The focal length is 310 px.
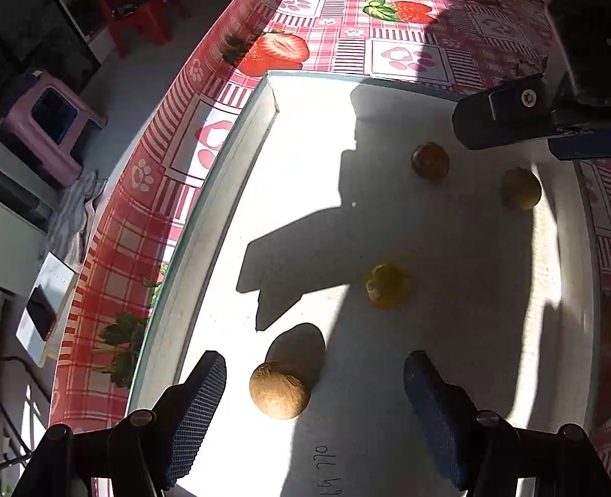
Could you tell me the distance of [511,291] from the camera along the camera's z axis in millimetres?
142

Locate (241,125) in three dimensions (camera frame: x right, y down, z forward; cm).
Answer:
(-3.7, -7.2, 17.0)

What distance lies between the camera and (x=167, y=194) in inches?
6.96

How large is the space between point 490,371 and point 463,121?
11.6 cm

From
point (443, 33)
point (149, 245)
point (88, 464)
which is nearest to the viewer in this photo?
point (88, 464)

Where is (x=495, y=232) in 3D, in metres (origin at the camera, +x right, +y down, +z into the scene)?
(0.108, -0.011, 0.156)

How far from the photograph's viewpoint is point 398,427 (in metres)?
0.123

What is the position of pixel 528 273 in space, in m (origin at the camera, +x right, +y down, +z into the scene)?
(0.125, 0.012, 0.144)

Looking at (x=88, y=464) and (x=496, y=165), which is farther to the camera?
(x=496, y=165)

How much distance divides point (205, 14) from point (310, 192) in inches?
83.28

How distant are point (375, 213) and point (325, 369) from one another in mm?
86

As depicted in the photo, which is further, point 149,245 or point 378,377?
point 149,245

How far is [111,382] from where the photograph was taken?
0.133 m

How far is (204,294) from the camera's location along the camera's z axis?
162 mm

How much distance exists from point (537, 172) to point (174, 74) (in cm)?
154.4

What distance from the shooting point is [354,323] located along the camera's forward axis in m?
0.146

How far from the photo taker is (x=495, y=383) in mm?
125

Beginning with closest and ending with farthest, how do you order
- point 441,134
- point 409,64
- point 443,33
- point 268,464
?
point 268,464
point 441,134
point 409,64
point 443,33

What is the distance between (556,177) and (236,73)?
25.3 cm

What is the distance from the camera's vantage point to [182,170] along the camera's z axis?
0.609ft

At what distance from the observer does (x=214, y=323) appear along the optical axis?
155mm

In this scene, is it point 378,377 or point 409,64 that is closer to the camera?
point 378,377

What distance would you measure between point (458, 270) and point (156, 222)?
170mm
